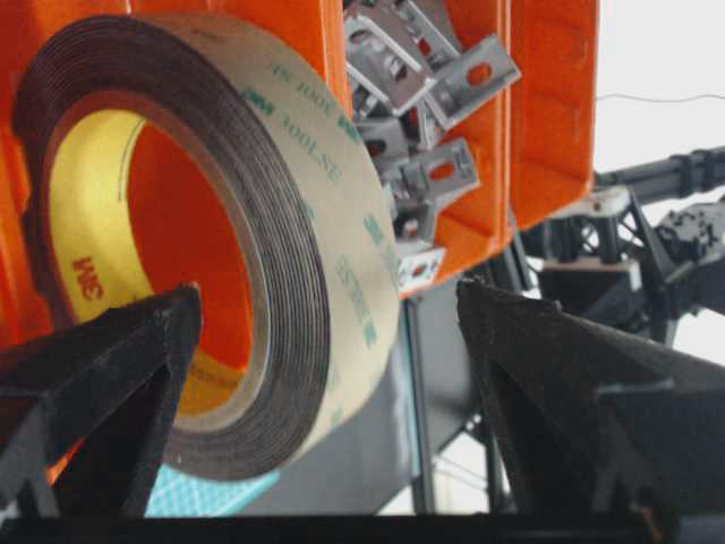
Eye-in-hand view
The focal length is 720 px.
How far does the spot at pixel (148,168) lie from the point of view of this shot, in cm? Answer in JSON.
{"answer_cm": 21.4}
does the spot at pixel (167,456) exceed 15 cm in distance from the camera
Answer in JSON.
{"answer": true}
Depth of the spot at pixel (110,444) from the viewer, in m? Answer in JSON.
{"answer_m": 0.130}
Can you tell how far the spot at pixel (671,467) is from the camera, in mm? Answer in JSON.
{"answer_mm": 89}
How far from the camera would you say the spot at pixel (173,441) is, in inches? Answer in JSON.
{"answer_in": 7.6}
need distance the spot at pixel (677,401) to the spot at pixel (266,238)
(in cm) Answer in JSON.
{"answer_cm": 8.2}
